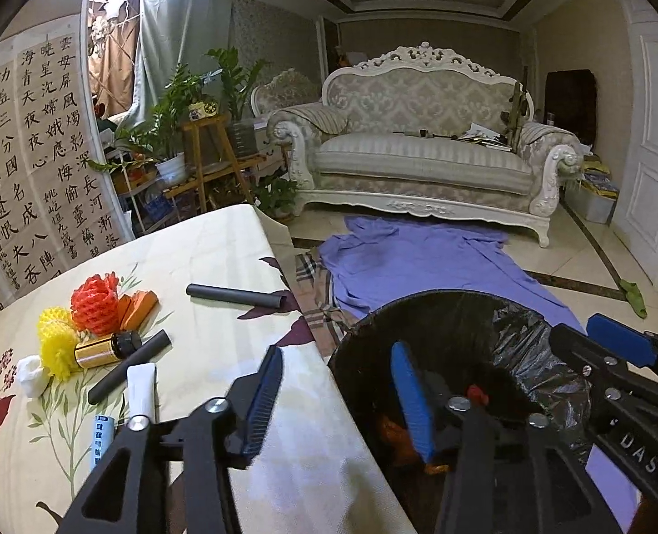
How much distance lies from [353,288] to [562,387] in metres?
1.002

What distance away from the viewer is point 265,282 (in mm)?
245

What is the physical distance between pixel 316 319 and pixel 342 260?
39.8 cm

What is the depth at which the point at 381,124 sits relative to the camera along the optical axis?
1866 mm

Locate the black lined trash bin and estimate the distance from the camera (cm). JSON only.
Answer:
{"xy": [429, 295], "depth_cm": 30.7}

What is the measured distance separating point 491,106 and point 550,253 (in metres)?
1.115

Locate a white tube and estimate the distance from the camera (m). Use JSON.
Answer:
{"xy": [142, 386], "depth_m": 0.149}

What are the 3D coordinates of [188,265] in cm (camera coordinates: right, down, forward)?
(-15.7, -0.3, 28.5)

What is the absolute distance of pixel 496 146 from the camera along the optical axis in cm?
129.2

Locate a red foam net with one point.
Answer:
(95, 302)

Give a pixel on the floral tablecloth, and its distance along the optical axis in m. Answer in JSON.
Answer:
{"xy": [188, 259], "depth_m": 0.297}

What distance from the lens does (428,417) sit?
0.066 m

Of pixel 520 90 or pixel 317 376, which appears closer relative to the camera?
pixel 317 376

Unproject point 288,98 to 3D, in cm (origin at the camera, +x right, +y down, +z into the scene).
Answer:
(-51.9, -212.3, 301.0)

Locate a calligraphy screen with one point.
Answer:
(29,159)

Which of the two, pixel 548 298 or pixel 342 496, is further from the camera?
pixel 548 298

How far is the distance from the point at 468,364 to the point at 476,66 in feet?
7.589

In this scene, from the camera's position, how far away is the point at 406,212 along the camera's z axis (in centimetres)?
157.1

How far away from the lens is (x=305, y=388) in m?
0.156

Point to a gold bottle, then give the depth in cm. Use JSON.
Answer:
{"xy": [102, 350], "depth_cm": 16.6}

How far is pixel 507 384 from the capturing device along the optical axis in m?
0.249

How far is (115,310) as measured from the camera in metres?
0.194

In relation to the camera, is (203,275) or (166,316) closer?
(166,316)
